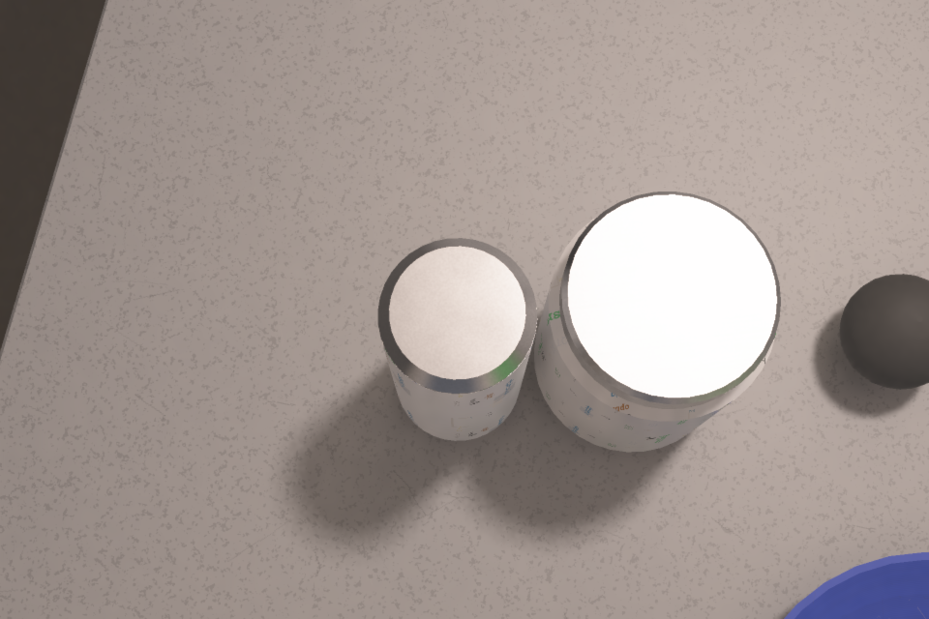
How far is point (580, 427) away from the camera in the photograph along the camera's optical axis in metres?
0.520

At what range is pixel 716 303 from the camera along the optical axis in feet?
1.434

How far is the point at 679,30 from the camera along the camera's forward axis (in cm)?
58.9

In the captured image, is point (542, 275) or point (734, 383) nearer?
point (734, 383)

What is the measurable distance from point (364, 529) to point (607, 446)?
108mm

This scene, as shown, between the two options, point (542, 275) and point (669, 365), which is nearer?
point (669, 365)

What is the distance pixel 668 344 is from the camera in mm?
434

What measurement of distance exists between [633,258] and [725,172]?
15.2cm

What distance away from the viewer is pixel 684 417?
44.8 cm

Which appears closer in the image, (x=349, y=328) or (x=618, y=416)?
(x=618, y=416)

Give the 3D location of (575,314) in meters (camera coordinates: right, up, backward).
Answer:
(0.038, -0.002, -0.436)

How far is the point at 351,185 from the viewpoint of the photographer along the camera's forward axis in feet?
1.876

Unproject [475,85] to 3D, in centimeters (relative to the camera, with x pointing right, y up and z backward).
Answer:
(0.5, 10.2, -58.2)

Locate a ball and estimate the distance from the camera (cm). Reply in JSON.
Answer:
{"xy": [888, 331], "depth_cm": 51.2}

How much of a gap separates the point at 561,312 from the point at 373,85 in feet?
0.619

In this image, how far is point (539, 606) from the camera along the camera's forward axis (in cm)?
53.1

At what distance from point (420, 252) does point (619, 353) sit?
7.5 centimetres

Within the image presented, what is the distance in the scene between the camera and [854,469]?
0.544 m
